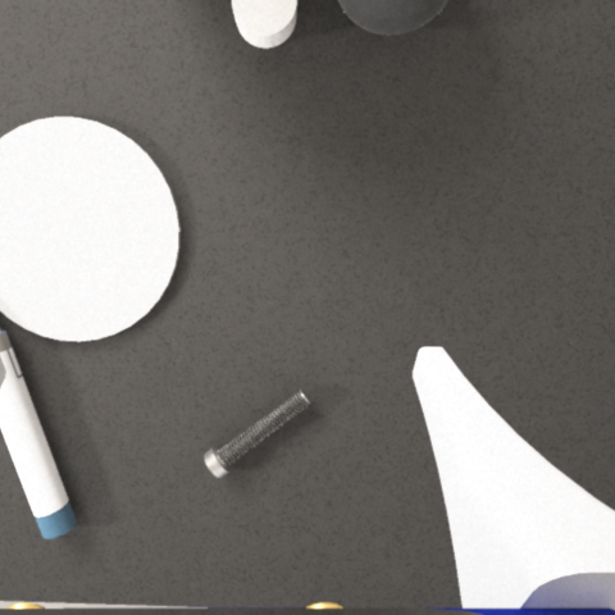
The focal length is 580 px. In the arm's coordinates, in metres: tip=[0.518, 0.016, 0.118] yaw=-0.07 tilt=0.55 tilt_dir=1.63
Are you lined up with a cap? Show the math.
Cap: at (265, 21)
Where the gripper would land: (248, 288)
Error right in the picture: about 0.007 m
Error up in the picture: about 0.098 m
Picture right, in the arm's axes = (cos(yaw), sin(yaw)) = (cos(-0.07), sin(-0.07)) = (0.998, -0.070)
Picture up, in the arm's axes = (-sin(yaw), cos(yaw)) = (0.070, 0.998)
Move = error right * picture right + error up * picture up = 0.007 * (0.998, -0.070) + 0.098 * (0.070, 0.998) = (0.014, 0.097) m
New position = tip + move = (0.518, 0.016) + (0.014, 0.097) = (0.532, 0.113) m
Distance to move = sqrt(0.014^2 + 0.097^2) = 0.098 m
Lined up (within 0.02 m)? 0.098 >= 0.02, so no
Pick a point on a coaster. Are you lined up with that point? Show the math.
Coaster: at (71, 228)
Where the gripper would land: (248, 288)
Error right in the picture: about -0.071 m
Error up in the picture: about 0.024 m
Picture right, in the arm's axes = (cos(yaw), sin(yaw)) = (cos(-0.07), sin(-0.07)) = (0.998, -0.070)
Picture up, in the arm's axes = (-sin(yaw), cos(yaw)) = (0.070, 0.998)
Move = error right * picture right + error up * picture up = -0.071 * (0.998, -0.070) + 0.024 * (0.070, 0.998) = (-0.069, 0.029) m
New position = tip + move = (0.518, 0.016) + (-0.069, 0.029) = (0.449, 0.045) m
Distance to move = sqrt((-0.069)^2 + 0.029^2) = 0.075 m
Lined up (within 0.02 m)? 0.075 >= 0.02, so no
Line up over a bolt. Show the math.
Bolt: at (254, 434)
Where the gripper would land: (248, 288)
Error right in the picture: about 0.004 m
Error up in the picture: about -0.059 m
Picture right, in the arm's axes = (cos(yaw), sin(yaw)) = (cos(-0.07), sin(-0.07)) = (0.998, -0.070)
Picture up, in the arm's axes = (-sin(yaw), cos(yaw)) = (0.070, 0.998)
Move = error right * picture right + error up * picture up = 0.004 * (0.998, -0.070) + (-0.059) * (0.070, 0.998) = (0.000, -0.059) m
New position = tip + move = (0.518, 0.016) + (0.000, -0.059) = (0.518, -0.043) m
Distance to move = sqrt(0.000^2 + (-0.059)^2) = 0.059 m
Lined up before the move (within 0.02 m)? 0.059 >= 0.02, so no
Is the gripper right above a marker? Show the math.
Marker: at (22, 427)
Where the gripper would land: (248, 288)
Error right in the picture: about -0.092 m
Error up in the picture: about -0.058 m
Picture right, in the arm's axes = (cos(yaw), sin(yaw)) = (cos(-0.07), sin(-0.07)) = (0.998, -0.070)
Picture up, in the arm's axes = (-sin(yaw), cos(yaw)) = (0.070, 0.998)
Move = error right * picture right + error up * picture up = -0.092 * (0.998, -0.070) + (-0.058) * (0.070, 0.998) = (-0.096, -0.051) m
New position = tip + move = (0.518, 0.016) + (-0.096, -0.051) = (0.422, -0.035) m
Distance to move = sqrt((-0.096)^2 + (-0.051)^2) = 0.109 m
Lined up (within 0.02 m)? 0.109 >= 0.02, so no
